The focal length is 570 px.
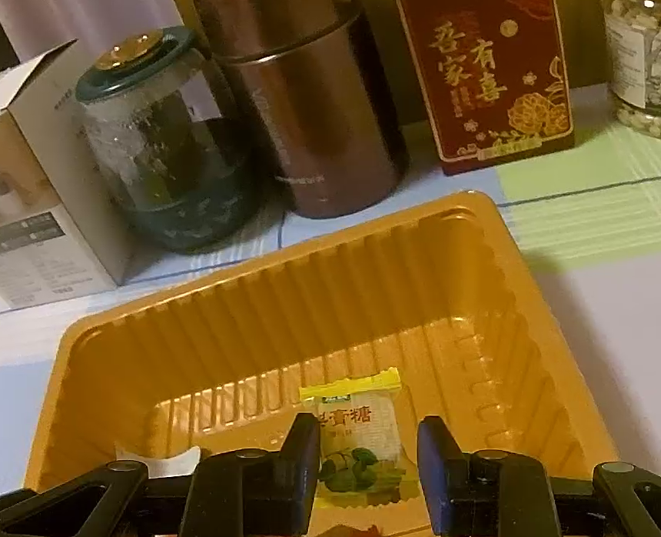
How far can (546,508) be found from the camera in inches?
2.89

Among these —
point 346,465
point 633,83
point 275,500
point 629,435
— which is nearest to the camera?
point 275,500

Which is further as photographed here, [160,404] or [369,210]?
[369,210]

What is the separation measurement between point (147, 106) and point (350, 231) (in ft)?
0.595

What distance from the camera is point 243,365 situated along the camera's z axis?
350 millimetres

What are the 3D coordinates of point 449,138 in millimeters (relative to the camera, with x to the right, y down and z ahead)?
(87, -97, 414)

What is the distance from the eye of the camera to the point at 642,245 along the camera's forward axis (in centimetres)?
32.7

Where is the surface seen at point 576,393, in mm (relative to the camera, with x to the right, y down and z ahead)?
(94, 48, 204)

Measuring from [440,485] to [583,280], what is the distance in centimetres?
26.5

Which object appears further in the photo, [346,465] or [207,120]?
[207,120]

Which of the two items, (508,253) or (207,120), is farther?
(207,120)

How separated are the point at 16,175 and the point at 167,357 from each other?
0.193m

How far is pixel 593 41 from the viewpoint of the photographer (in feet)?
1.451

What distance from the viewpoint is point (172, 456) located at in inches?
12.90

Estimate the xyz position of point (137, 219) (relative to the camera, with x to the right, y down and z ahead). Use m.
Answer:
(-0.158, -0.041, 0.452)

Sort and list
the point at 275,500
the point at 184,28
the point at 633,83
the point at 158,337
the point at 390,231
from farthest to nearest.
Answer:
the point at 184,28 → the point at 633,83 → the point at 158,337 → the point at 390,231 → the point at 275,500

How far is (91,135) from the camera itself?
406 millimetres

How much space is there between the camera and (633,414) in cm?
25.1

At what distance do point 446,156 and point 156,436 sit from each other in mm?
287

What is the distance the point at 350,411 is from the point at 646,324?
0.224 m

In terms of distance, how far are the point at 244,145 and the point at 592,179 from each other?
0.871ft

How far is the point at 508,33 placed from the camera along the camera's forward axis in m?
0.355

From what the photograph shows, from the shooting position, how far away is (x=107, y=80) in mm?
385
